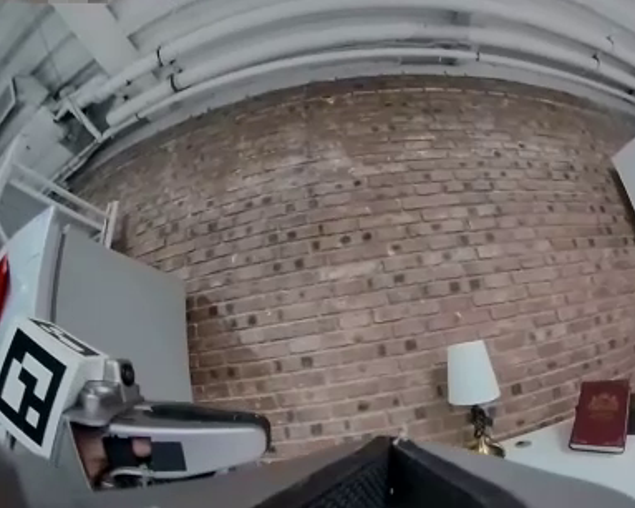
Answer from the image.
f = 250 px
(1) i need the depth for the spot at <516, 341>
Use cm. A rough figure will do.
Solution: Maybe 67 centimeters.
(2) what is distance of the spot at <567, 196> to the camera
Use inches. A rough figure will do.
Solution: Roughly 32 inches.
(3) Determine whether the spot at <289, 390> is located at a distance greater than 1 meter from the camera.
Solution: no
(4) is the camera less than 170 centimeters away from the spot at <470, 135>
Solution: yes
